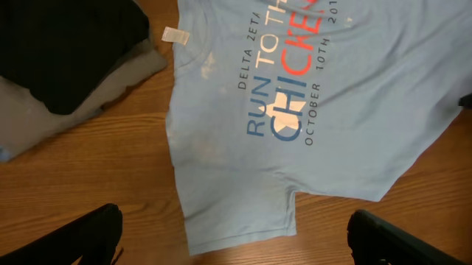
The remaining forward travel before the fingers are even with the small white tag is 39 cm.
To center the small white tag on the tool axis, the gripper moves 11 cm to the left and 4 cm up.
